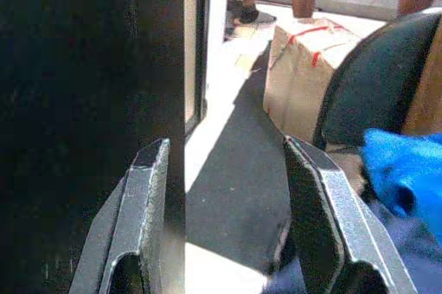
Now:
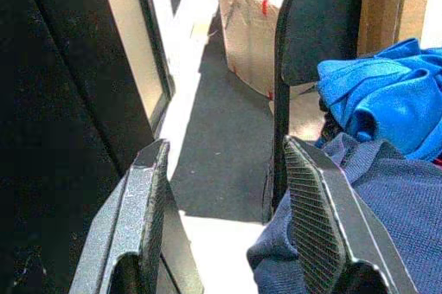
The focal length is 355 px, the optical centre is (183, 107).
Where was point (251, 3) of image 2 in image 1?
[302, 52]
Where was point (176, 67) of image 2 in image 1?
[213, 93]
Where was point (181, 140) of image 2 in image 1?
[200, 165]
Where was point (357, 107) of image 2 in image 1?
[399, 182]
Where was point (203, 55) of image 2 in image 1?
[241, 89]
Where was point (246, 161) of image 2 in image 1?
[258, 203]
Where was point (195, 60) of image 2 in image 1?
[232, 91]
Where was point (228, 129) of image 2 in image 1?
[249, 167]
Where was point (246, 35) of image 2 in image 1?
[290, 81]
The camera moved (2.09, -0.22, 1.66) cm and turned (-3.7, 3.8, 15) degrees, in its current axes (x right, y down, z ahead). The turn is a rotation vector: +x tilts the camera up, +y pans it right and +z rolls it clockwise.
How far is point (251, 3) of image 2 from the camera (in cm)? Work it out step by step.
Match in image 1: (302, 52)
Lens distortion: small
With the camera's turn undone = (302, 52) rotated by (3.7, -3.8, -15) degrees = (257, 4)
Disparity in x = 257 − 251 = 6 px, too small to triangulate
Depth by eye ≈ 101.0 cm
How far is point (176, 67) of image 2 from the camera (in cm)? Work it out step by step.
Match in image 1: (213, 93)
Lens distortion: small
With the camera's turn undone = (213, 93) rotated by (3.7, -3.8, -15) degrees = (182, 66)
Disparity in x = 182 − 176 = 6 px, too small to triangulate
Depth by eye ≈ 128.2 cm
